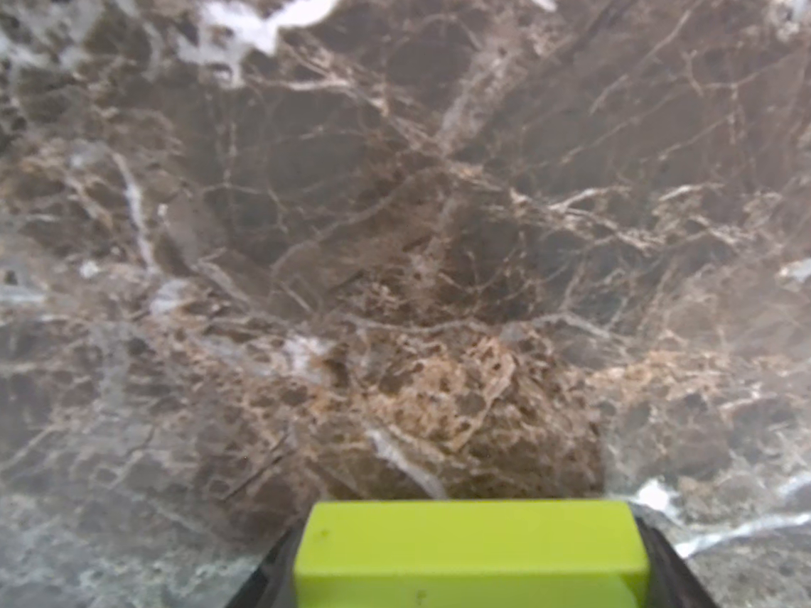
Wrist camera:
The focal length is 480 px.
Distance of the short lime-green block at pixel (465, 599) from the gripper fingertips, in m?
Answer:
The distance from the fingertips to the short lime-green block at pixel (465, 599) is 0.015 m.
